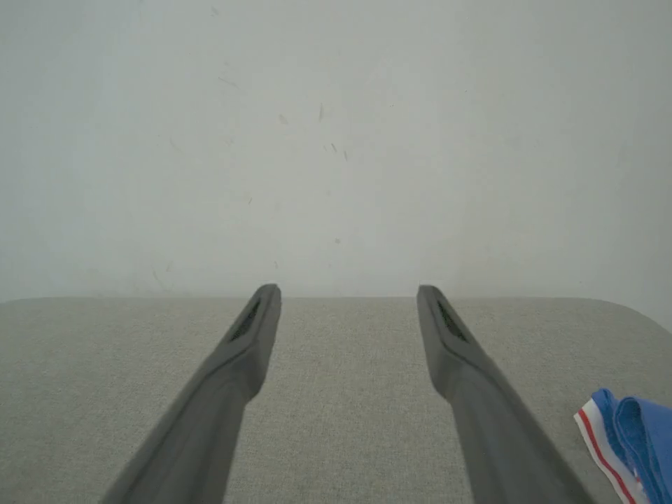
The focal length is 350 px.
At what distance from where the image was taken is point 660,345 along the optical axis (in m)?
0.356

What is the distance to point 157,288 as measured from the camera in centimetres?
73.2

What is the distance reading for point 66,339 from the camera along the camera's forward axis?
0.458 meters

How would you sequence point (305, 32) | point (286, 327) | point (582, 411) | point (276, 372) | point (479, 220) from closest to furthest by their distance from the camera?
point (582, 411)
point (276, 372)
point (286, 327)
point (305, 32)
point (479, 220)

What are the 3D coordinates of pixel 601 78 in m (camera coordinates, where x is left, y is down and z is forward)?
(-0.372, -0.244, 0.456)

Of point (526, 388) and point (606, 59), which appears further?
point (606, 59)

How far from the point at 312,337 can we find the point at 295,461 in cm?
15.8

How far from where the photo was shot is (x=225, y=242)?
65.9 centimetres

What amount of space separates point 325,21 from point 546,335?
0.505 metres

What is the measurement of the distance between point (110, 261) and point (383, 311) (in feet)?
1.943

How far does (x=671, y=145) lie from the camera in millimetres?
472

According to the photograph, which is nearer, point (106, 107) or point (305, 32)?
point (305, 32)

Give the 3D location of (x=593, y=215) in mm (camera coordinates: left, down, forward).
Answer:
(-413, -59, 531)

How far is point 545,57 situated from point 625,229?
30.5 cm

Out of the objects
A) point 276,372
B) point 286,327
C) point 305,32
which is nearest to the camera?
point 276,372

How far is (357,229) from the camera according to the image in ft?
1.994

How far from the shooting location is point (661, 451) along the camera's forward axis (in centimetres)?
19.3

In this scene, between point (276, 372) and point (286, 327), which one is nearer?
point (276, 372)

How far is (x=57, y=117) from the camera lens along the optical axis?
0.608 m

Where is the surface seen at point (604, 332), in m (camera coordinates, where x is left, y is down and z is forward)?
(-0.311, 0.093, 0.382)

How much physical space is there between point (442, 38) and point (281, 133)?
27.5 centimetres

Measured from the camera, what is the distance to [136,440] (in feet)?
0.949

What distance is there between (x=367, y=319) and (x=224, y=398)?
374 millimetres
